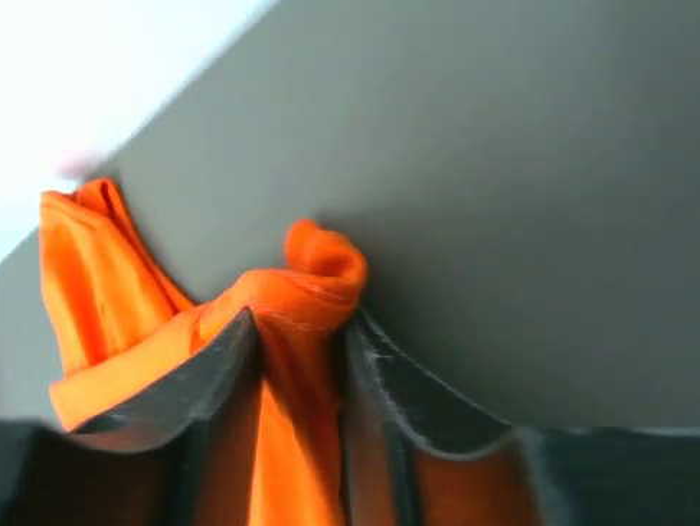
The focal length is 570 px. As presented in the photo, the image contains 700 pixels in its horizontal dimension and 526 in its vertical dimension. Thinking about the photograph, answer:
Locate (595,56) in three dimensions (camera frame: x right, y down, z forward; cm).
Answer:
(4.4, -3.7, 10.2)

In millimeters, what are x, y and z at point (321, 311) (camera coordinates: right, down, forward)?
(-7, 11, 130)

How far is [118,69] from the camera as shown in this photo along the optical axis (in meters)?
0.196

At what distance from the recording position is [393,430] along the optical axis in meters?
0.072

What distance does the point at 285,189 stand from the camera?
6.65 inches

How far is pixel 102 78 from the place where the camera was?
0.655 feet

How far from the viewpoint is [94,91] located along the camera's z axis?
208 mm

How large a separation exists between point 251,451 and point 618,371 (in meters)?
0.072

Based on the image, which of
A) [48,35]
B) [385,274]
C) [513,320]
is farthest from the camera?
[48,35]

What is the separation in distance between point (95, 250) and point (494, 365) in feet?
0.601

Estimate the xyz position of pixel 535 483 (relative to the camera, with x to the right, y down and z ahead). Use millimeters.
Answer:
(11, 13, 35)

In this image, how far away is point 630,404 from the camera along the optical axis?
0.104 meters

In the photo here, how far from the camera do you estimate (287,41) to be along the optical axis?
0.532 feet

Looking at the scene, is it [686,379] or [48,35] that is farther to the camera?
[48,35]

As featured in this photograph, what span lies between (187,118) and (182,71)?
0.017 m

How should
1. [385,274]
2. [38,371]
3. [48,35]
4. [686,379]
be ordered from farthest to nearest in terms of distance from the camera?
[38,371] > [48,35] > [385,274] > [686,379]

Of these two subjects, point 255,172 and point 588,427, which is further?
point 255,172

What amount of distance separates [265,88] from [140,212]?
10.5cm

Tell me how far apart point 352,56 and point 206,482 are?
11.2cm

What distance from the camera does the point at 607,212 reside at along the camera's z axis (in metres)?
0.104

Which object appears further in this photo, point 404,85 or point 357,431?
point 404,85

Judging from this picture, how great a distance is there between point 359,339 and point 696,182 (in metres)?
0.065

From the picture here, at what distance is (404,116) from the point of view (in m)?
0.134
